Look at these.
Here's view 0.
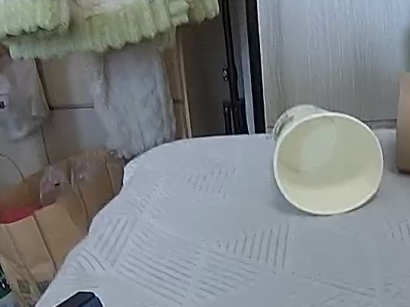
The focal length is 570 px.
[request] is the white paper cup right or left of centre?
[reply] right
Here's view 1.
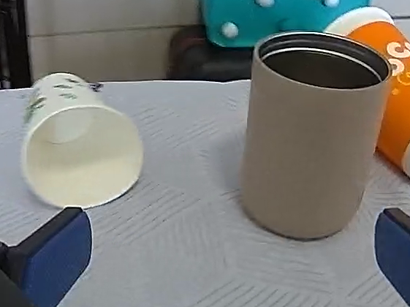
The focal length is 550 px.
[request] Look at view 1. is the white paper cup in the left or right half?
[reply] left
